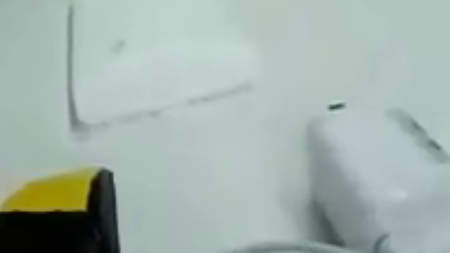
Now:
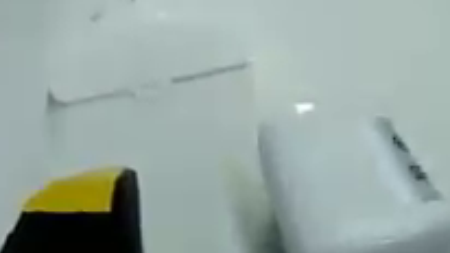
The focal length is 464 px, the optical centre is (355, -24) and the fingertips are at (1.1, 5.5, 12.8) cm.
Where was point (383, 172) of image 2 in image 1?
[404, 147]
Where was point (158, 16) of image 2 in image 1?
[151, 43]
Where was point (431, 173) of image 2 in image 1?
[443, 146]
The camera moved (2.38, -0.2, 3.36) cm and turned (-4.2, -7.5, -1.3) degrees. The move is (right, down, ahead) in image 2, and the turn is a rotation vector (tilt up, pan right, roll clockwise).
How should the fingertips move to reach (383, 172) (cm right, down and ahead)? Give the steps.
Match in image 1: (404, 147)
Lens distortion: large, but it mostly cancels out here
Corrected for the turn = (404, 147) rotated by (4.2, 7.5, 1.3) degrees = (461, 114)
Disparity in x = 461 − 383 = 78 px
Pixels from centre = 461 − 355 = 106 px
Depth = (focal length × move right − pixels from centre × move ahead) / disparity = (464 × 2.38 − 106 × 3.36) / 78 = (1104.32 − 356.16) / 78 = 748.16 / 78 = 9.6 cm
Right of the camera ≈ 0.6 cm
Down from the camera ≈ 4.3 cm
From the fingertips = (right, down, depth) − fingertips = (0.6, 4.3, 9.6) − (1.1, 5.5, 12.8) = (-0.5, -1.2, -3.2) cm
Between the fingers? maybe
